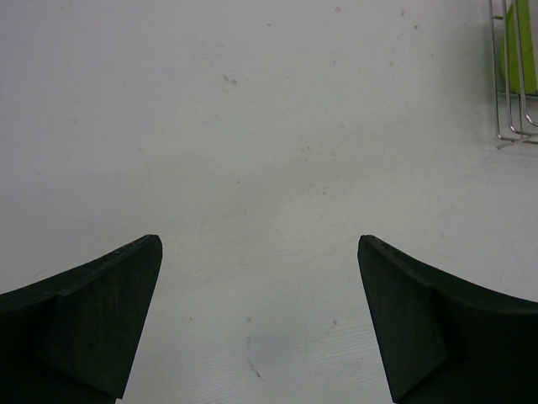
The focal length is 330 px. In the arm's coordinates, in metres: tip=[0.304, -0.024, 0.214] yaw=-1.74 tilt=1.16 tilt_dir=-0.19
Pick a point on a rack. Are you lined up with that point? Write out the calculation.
Rack: at (511, 93)
Spot straight below the gripper: (260, 275)
Gap right in the image ≈ 0.313 m
Gap up in the image ≈ 0.220 m
Image right, in the arm's axes = (cos(yaw), sin(yaw)) = (cos(-1.74), sin(-1.74)) = (-0.168, -0.986)
Image up, in the arm's axes = (-sin(yaw), cos(yaw)) = (0.986, -0.168)
Move = gap right · image right + gap up · image up = 0.313 · (-0.168, -0.986) + 0.220 · (0.986, -0.168) = (0.164, -0.346) m
New position = tip + move = (0.304, -0.024) + (0.164, -0.346) = (0.468, -0.370) m
Distance to move = √(0.164² + (-0.346)²) = 0.383 m
Lined up (within 0.02 m)? 0.383 ≥ 0.02, so no
